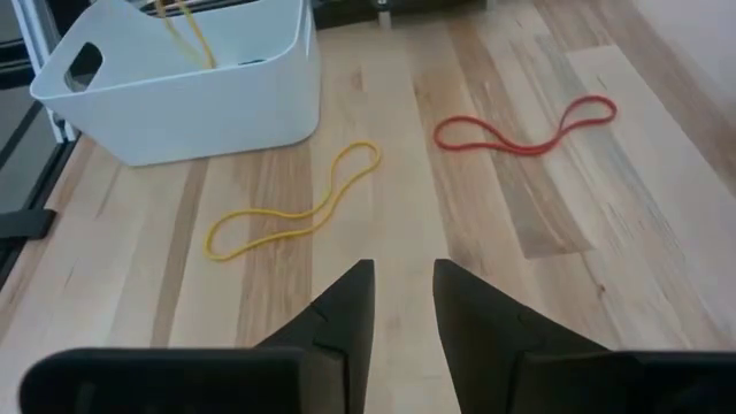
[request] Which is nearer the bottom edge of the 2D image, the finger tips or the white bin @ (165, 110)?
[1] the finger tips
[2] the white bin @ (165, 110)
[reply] 1
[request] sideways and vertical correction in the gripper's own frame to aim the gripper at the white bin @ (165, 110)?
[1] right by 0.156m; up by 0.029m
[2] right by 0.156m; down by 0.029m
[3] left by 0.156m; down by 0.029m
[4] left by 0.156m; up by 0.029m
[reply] 4
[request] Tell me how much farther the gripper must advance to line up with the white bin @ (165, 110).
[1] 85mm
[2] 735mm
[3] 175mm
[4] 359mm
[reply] 3
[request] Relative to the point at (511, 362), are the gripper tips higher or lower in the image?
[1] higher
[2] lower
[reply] 1
